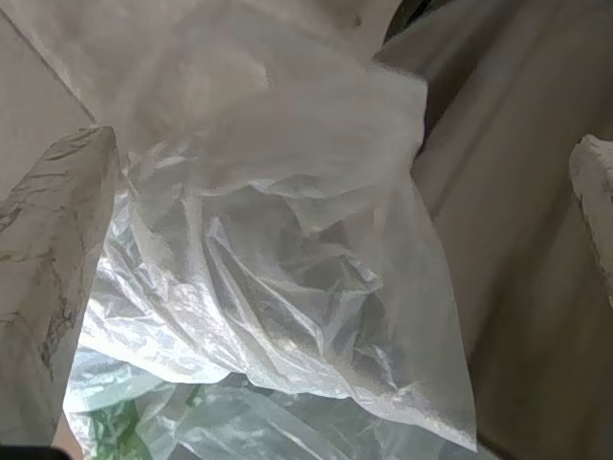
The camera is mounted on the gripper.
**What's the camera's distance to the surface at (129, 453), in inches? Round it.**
9 in.

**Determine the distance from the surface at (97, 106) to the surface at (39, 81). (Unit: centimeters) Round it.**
6 cm.

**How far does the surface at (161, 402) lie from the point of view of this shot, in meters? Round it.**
0.24 m.

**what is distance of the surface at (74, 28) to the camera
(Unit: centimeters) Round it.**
59 cm.

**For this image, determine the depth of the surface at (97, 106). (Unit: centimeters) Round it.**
64 cm.

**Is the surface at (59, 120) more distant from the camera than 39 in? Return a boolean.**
False

